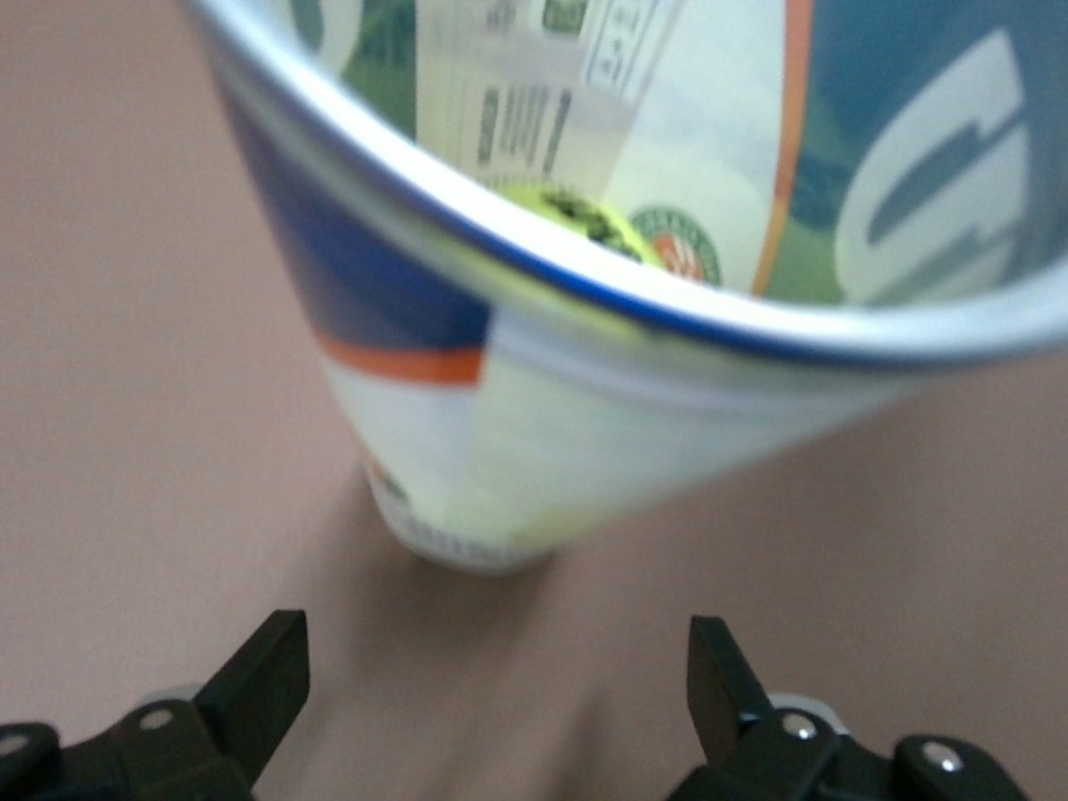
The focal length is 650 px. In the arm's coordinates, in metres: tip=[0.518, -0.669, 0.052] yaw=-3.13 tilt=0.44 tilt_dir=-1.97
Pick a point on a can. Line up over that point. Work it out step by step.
Can: at (501, 451)
Where the gripper would land: (479, 644)
Gap right in the picture ≈ -0.012 m (as if seen from straight overhead; perspective puts the point's pixel right of the landing spot)
Gap up in the picture ≈ 0.028 m
Picture right, in the arm's axes = (cos(yaw), sin(yaw)) = (cos(-3.13), sin(-3.13)) = (-1.000, -0.012)
Picture up, in the arm's axes = (-sin(yaw), cos(yaw)) = (0.012, -1.000)
Move = gap right × picture right + gap up × picture up = -0.012 × (-1.000, -0.012) + 0.028 × (0.012, -1.000) = (0.012, -0.028) m
Goal = tip + move = (0.518, -0.669) + (0.012, -0.028) = (0.530, -0.697) m
Length of the move = √(0.012² + (-0.028)²) = 0.030 m
Lined up already (within 0.02 m)? 0.030 ≥ 0.02, so no
